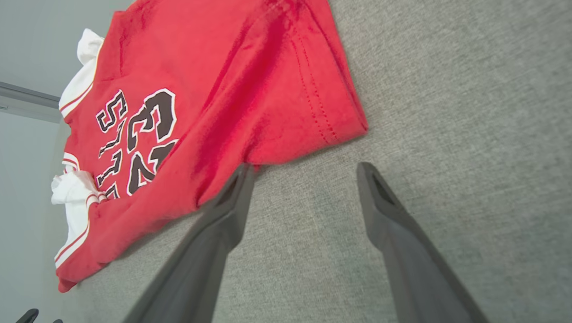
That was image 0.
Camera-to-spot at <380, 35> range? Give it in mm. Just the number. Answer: 118
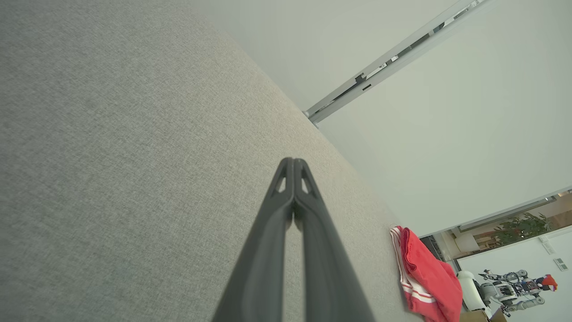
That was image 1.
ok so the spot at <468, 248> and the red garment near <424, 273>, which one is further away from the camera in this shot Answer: spot at <468, 248>
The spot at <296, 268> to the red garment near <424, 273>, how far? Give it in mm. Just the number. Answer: 372
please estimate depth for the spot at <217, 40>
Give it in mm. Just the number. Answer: 375
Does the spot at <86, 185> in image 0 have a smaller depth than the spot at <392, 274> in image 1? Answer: Yes
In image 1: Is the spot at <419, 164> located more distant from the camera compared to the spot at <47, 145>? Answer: Yes
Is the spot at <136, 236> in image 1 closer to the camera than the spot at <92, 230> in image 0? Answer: Yes
